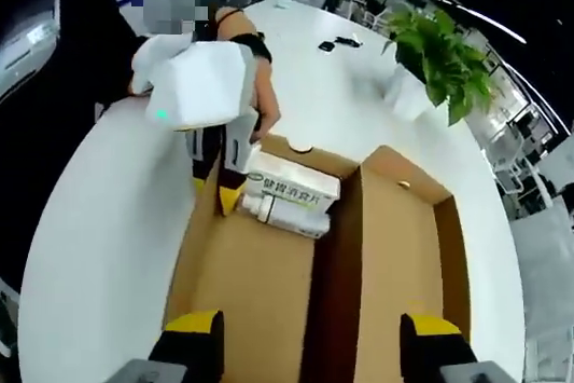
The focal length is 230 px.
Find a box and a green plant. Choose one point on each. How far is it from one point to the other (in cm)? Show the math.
Box: pixel (280, 177), depth ≈ 24.6 cm
Green plant: pixel (433, 52), depth ≈ 36.2 cm
Gap across the image ≈ 47.0 cm
Depth gap = 36.2 − 24.6 = 11.6 cm
Straight-line distance = √(gap across the image² + depth gap²) = √(47.0² + 11.6²) = 48.4 cm
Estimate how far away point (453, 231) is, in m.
0.27
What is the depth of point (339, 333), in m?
0.20
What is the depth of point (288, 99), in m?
0.42
